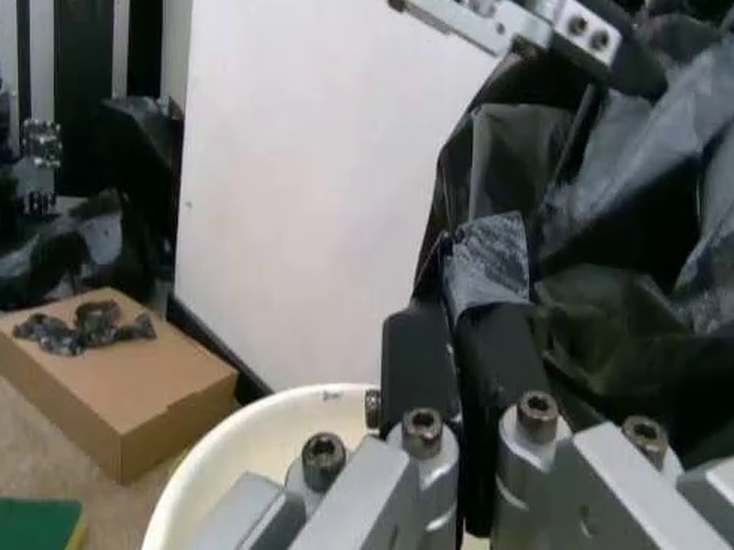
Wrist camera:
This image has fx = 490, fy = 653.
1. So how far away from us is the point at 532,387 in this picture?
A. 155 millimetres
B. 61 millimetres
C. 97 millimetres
C
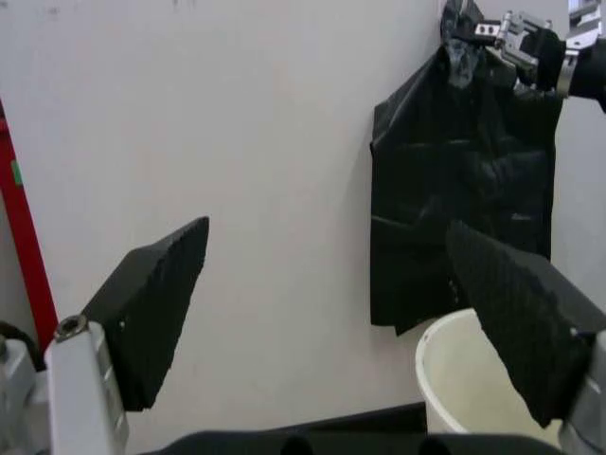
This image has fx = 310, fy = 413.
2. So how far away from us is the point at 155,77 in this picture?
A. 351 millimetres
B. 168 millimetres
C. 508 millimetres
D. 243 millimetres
C
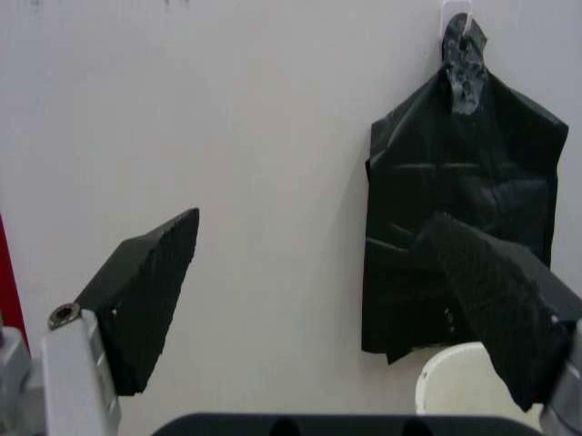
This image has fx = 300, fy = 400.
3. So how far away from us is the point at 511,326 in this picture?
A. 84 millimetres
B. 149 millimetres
A
